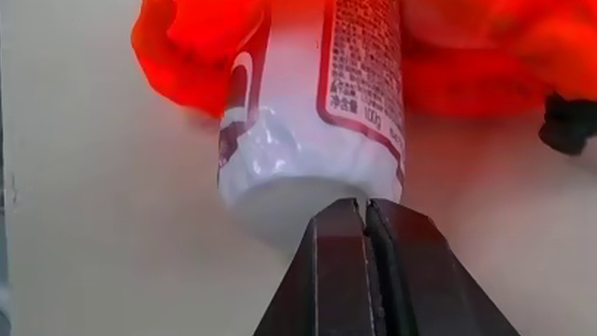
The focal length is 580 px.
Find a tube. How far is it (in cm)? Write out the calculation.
Position in the image: (314, 94)
Opposite edges: (228, 104), (402, 104)
Apparent span = 402 − 228 = 174 px
Real span ≈ 3.4 cm
Depth = focal length × real span / apparent span = 580 × 3.4 / 174 = 11.3 cm
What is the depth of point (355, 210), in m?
0.089
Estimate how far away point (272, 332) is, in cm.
6.6
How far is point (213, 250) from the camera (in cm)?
12.9
